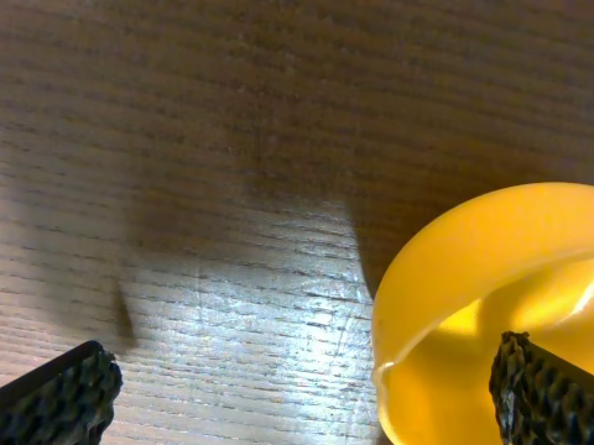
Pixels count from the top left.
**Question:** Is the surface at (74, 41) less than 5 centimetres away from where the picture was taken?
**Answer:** nope

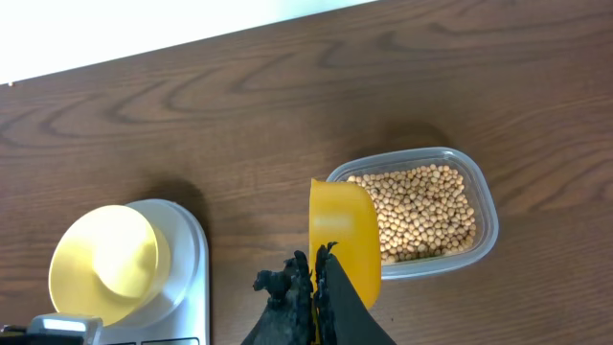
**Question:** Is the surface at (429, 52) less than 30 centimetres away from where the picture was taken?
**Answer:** nope

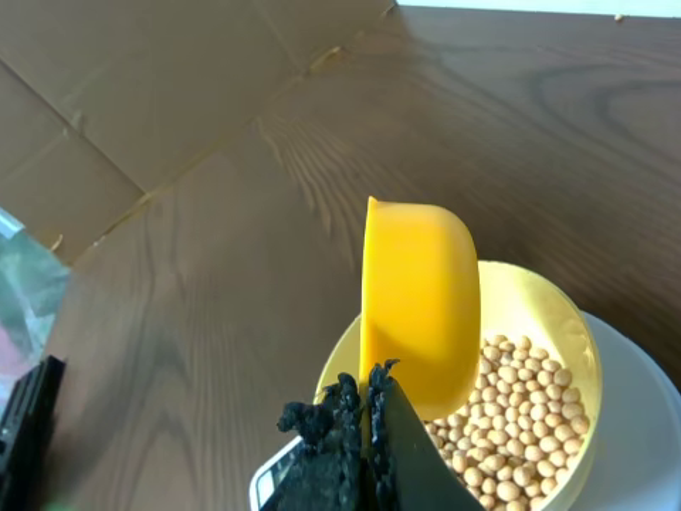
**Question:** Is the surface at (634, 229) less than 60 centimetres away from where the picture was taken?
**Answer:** yep

